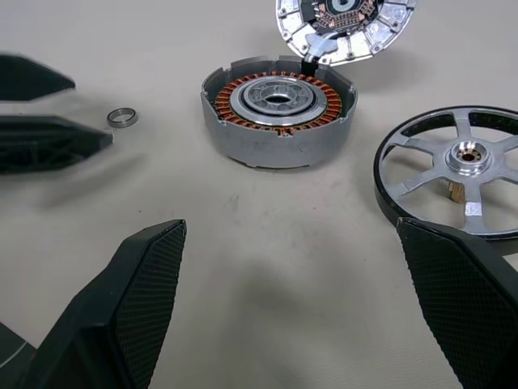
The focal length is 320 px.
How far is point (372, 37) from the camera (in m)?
0.21
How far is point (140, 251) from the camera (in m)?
0.07
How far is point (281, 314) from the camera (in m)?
0.13
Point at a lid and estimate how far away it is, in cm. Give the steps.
Pixel: (333, 32)
Endpoints: (281, 32), (401, 32)
Span in pixels = 401 − 281 = 120 px
Actual span ≈ 7.9 cm
Distance = focal length × actual span ÷ span in pixels = 320 × 7.9 ÷ 120 = 21.1 cm
